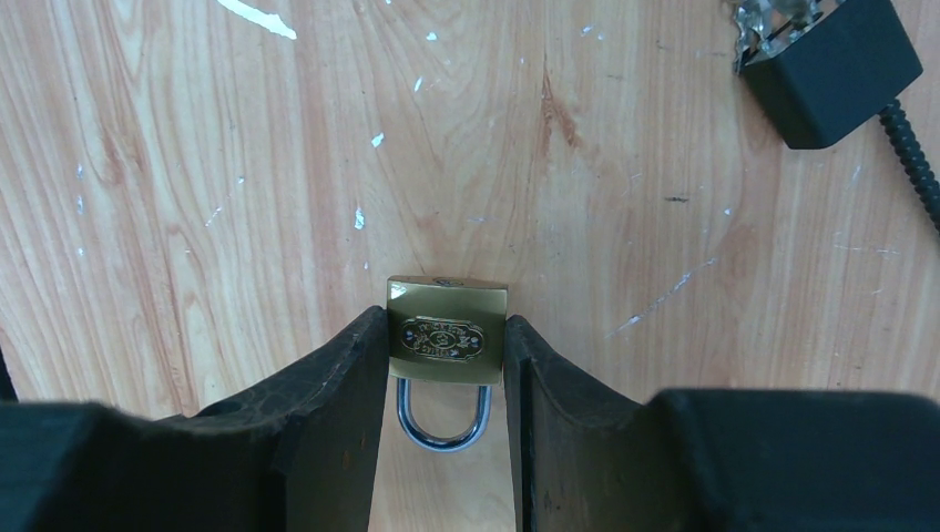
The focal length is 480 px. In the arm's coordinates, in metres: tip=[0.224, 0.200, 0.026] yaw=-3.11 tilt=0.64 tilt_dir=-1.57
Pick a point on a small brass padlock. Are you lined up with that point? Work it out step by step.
Small brass padlock: at (445, 310)
Going straight down, the gripper lands at: (446, 320)
Error right in the image: about 0.000 m
Error up in the image: about 0.005 m
Image right, in the arm's axes = (cos(yaw), sin(yaw)) = (cos(-3.11), sin(-3.11)) = (-1.000, -0.032)
Image up, in the arm's axes = (-sin(yaw), cos(yaw)) = (0.032, -1.000)
Move = error right * image right + error up * image up = 0.000 * (-1.000, -0.032) + 0.005 * (0.032, -1.000) = (0.000, -0.005) m
Goal = tip + move = (0.224, 0.200) + (0.000, -0.005) = (0.224, 0.195) m
Distance to move = sqrt(0.000^2 + (-0.005)^2) = 0.005 m
Lined up (within 0.02 m)? 0.005 < 0.02, so yes
